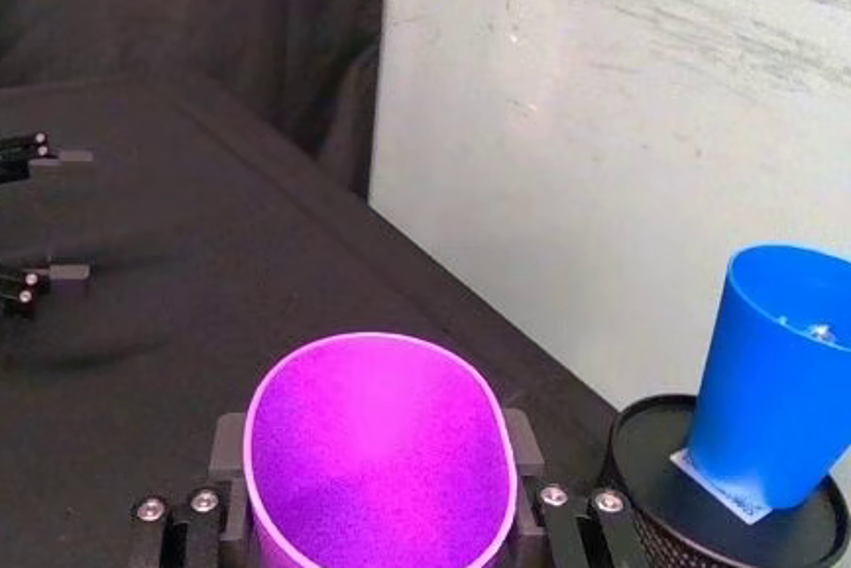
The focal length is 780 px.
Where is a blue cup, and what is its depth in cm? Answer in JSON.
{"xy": [785, 413], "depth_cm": 25.6}
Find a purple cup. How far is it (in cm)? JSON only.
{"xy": [376, 443], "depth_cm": 16.9}
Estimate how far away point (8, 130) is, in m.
0.724
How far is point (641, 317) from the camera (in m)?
0.763
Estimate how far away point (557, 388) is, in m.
0.465
